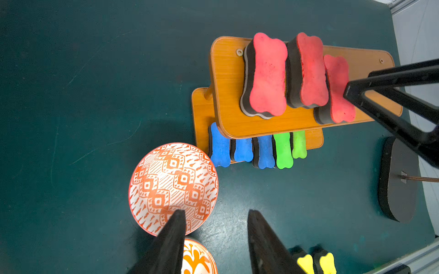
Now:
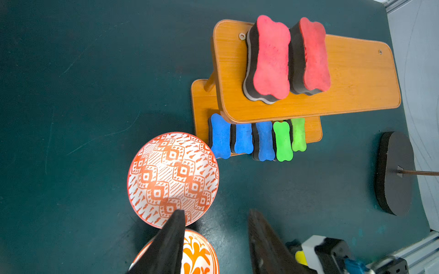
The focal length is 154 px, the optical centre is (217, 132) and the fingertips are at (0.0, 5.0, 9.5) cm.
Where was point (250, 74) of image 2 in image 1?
[247, 91]
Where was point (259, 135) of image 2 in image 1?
[259, 143]
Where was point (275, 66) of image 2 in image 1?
[271, 83]
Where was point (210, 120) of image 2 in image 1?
[210, 128]
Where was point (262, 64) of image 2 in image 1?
[258, 82]
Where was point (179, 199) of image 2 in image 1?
[180, 207]
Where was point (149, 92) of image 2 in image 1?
[150, 101]
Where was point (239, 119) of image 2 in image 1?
[236, 135]
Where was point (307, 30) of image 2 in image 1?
[304, 45]
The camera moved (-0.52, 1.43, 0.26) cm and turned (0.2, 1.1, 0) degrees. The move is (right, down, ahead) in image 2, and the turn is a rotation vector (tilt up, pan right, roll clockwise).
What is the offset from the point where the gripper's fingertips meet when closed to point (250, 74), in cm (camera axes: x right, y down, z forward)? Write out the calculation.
In image 1: (247, 91)
Lens distortion: small
Without the rotation = (247, 91) rotated by (-0.2, -1.1, 0) degrees = (244, 92)
Parallax in y = 92 − 74 = 18 px
Pixels from centre = 92 − 132 = -40 px
Depth = (focal length × move down − pixels from centre × move ahead) ÷ parallax = (154 × 1.43 − (-40) × 0.26) ÷ 18 = (220.22 − (-10.4)) ÷ 18 = 230.62 ÷ 18 = 12.8 cm
Right of the camera ≈ 2.7 cm
Down from the camera ≈ -4.6 cm
From the fingertips = (right, down, depth) − fingertips = (2.7, -4.6, 12.8) − (0.0, 5.0, 9.5) = (2.7, -9.6, 3.3) cm
Would the fingertips close on that exact spot? no
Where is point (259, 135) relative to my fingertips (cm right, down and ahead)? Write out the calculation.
In image 1: (259, 143)
Lens distortion: small
Without the rotation = (259, 143) rotated by (-0.2, -1.1, 0) degrees = (256, 143)
Parallax in y = 143 − 135 = 8 px, too small to triangulate
Estimated depth ≈ 27.1 cm
Right of the camera = (x − centre x) × depth ÷ focal length = (259 − 217) × 27.1 ÷ 154 = 7.4 cm
Down from the camera = (y − centre y) × depth ÷ focal length = (135 − 132) × 27.1 ÷ 154 = 0.5 cm
From the fingertips = (right, down, depth) − fingertips = (7.4, 0.5, 27.1) − (0.0, 5.0, 9.5) = (7.4, -4.5, 17.6) cm
Would the fingertips close on that exact spot? no
